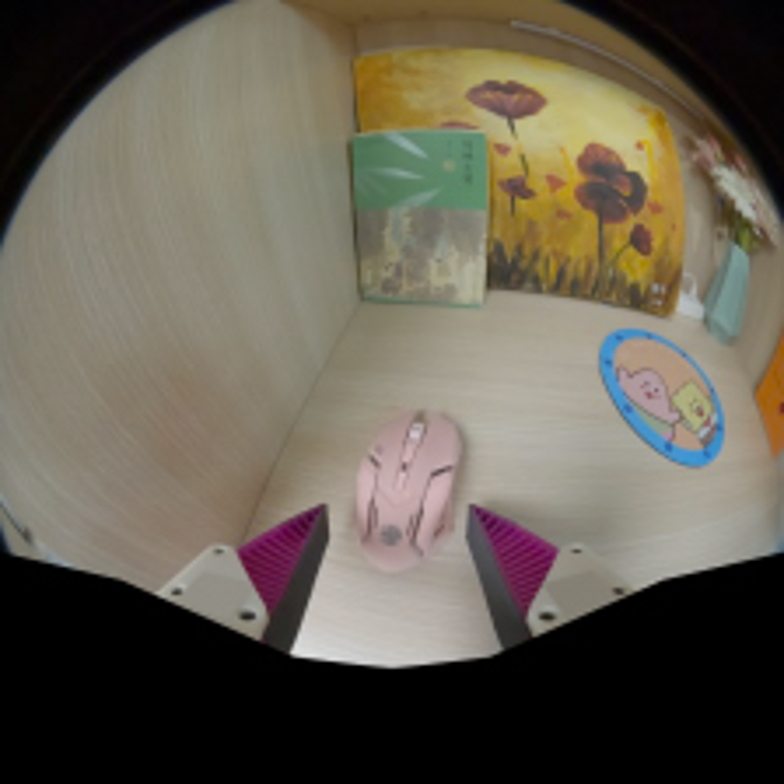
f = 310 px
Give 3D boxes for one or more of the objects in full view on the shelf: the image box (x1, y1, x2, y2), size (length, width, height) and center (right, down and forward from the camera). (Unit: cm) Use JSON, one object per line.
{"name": "pink computer mouse", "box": [357, 413, 462, 574], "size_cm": [11.6, 6.2, 3.9], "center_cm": [1.2, 6.6, 20.2]}

